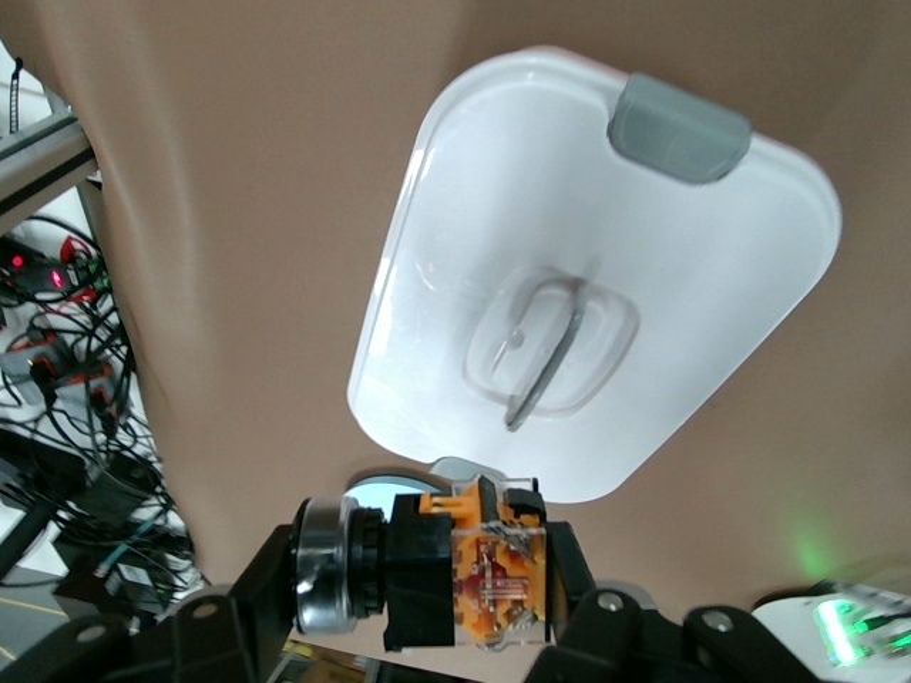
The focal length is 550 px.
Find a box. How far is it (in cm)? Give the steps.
Location: (597, 271)
Edges: (393, 218), (749, 356)
Size in pixels = √((749 - 393)² + (356 - 218)²) = 382 px
Real size ≈ 23.6 cm
Depth = focal length · real size / size in pixels = 550 · 23.6 / 382 = 34.0 cm
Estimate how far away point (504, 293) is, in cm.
34.2
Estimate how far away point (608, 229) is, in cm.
30.1
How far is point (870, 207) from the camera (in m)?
0.42
